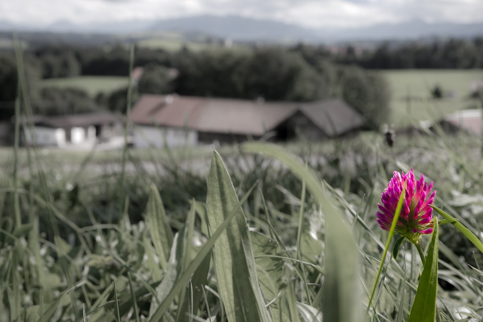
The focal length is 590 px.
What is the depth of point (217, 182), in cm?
26.7
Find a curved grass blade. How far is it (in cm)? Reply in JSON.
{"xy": [386, 245], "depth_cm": 26.2}
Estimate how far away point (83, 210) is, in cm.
30.4
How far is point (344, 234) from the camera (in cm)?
25.9
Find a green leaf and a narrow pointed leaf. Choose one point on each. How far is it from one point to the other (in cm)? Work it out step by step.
Green leaf: at (196, 276), depth ≈ 27.0 cm
Narrow pointed leaf: at (427, 285), depth ≈ 26.4 cm
Gap in the image plane ≈ 10.3 cm
Depth gap = 27.0 - 26.4 = 0.6 cm
Distance = √(gap in the image plane² + depth gap²) = √(10.3² + 0.6²) = 10.3 cm
